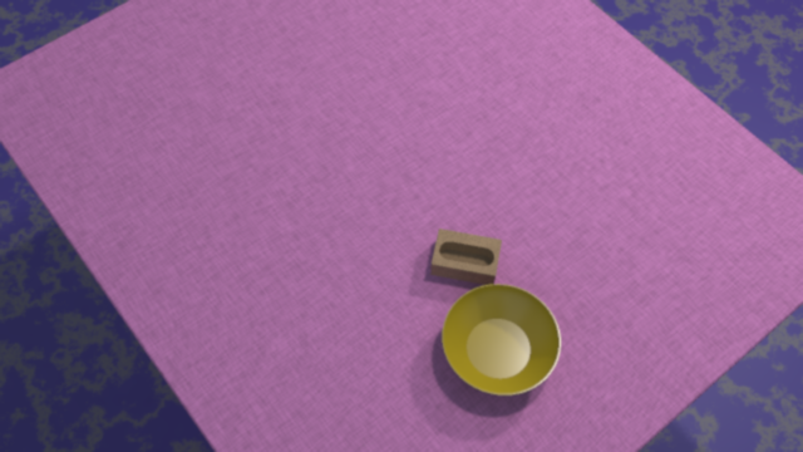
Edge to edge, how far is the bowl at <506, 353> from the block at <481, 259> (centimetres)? 1.6 centimetres
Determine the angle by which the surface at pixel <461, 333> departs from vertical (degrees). 47 deg
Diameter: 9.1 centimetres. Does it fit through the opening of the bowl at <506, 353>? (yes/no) yes
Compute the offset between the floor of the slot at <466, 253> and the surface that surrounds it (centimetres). 2.0 centimetres
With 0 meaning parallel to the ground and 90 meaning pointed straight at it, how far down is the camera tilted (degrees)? 61 deg
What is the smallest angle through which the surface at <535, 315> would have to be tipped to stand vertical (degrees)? 43 deg
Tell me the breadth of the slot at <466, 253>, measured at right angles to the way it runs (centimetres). 2.5 centimetres
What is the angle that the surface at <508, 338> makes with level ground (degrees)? 0 deg
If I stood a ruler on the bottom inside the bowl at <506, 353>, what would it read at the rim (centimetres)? 3.2 centimetres
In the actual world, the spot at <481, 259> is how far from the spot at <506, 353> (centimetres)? 12.2 centimetres
